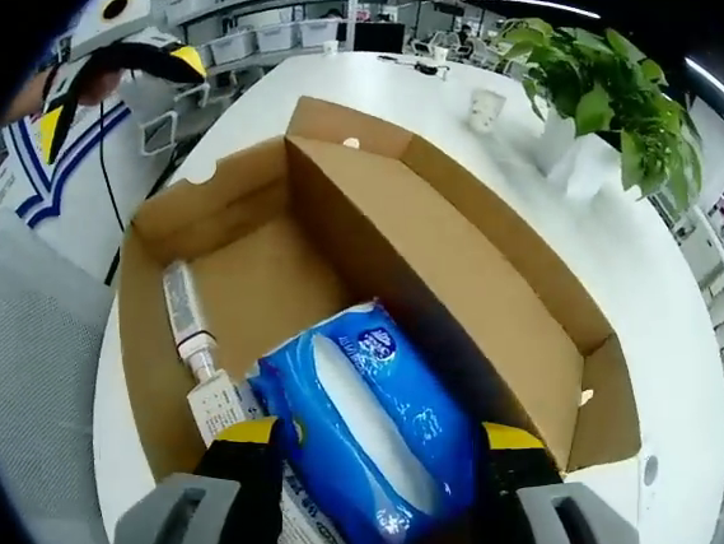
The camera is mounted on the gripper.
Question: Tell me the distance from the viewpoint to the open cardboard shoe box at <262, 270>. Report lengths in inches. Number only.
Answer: 8.9

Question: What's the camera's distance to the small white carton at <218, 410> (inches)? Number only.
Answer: 4.1

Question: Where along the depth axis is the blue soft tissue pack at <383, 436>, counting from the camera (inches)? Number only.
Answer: 4.1

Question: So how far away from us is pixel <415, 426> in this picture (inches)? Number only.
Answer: 4.3

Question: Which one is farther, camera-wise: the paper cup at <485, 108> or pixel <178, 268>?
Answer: paper cup at <485, 108>

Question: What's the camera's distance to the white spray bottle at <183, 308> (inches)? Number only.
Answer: 6.8

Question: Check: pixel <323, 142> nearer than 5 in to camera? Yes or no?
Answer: no

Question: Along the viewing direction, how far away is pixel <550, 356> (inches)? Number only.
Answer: 5.3

